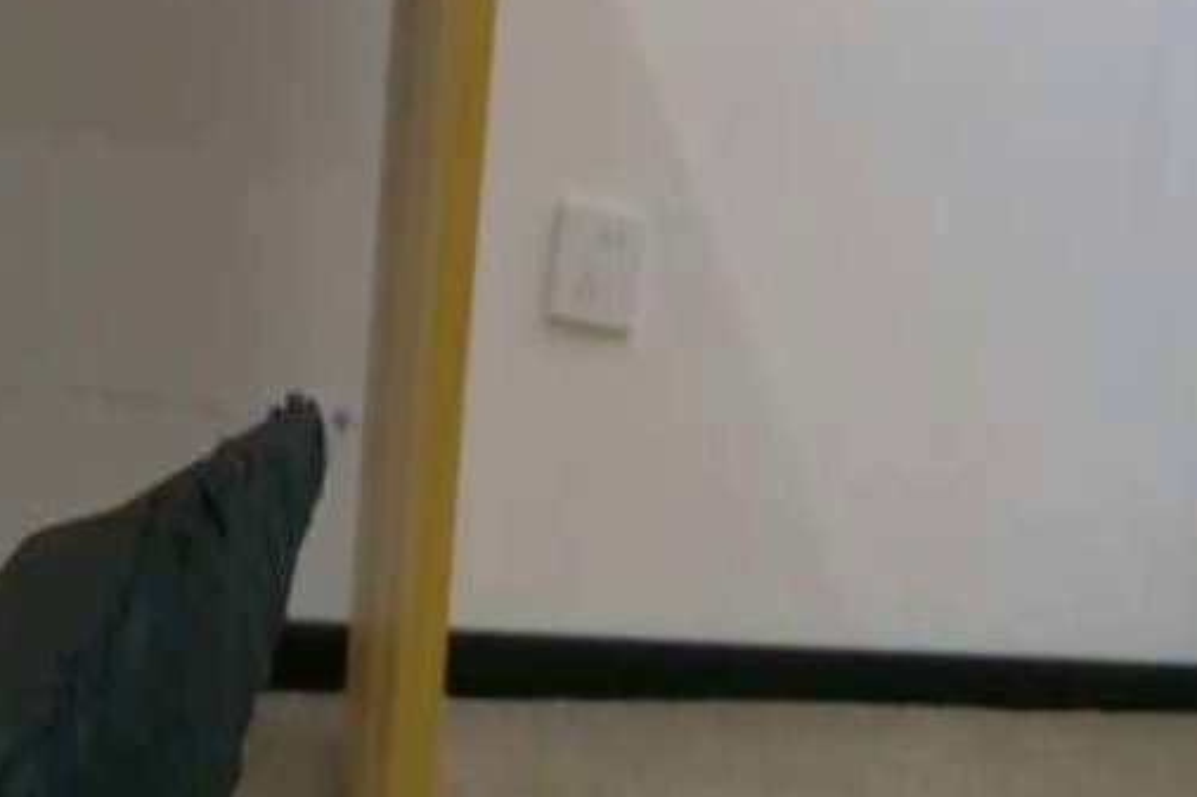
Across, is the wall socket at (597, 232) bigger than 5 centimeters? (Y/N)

Y.

